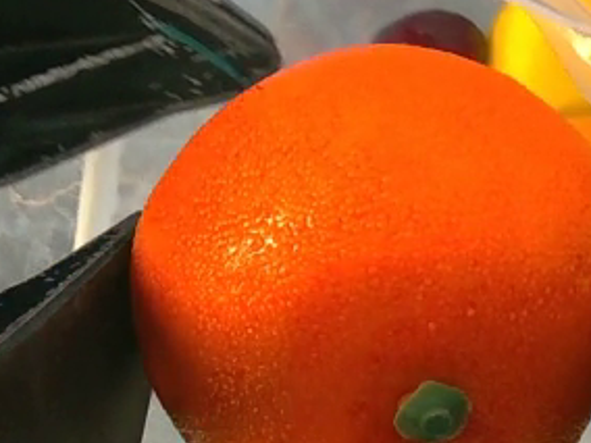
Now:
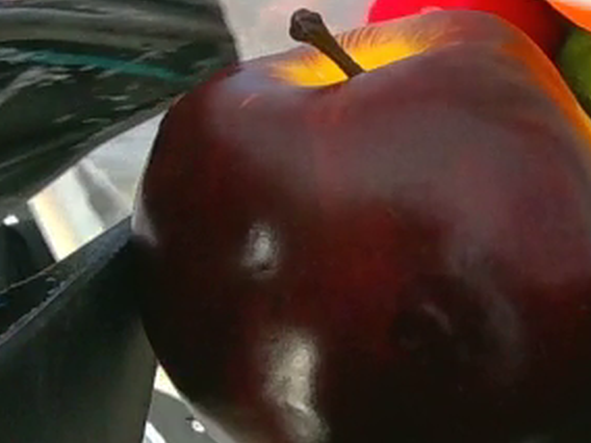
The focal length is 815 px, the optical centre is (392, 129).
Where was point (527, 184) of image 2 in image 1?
moved
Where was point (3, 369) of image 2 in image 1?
on the gripper
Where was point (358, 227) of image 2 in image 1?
moved
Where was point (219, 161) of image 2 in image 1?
moved
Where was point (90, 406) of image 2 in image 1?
on the gripper
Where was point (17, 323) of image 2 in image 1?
on the gripper
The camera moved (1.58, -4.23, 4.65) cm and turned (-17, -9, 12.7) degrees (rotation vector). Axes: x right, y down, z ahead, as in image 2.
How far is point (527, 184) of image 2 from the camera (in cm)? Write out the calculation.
Match in image 1: it moved, so can't triangulate
Depth ~ 10.1 cm
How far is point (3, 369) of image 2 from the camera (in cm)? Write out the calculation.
Match in image 1: it moves with the camera, so can't triangulate
Depth ~ 7.9 cm
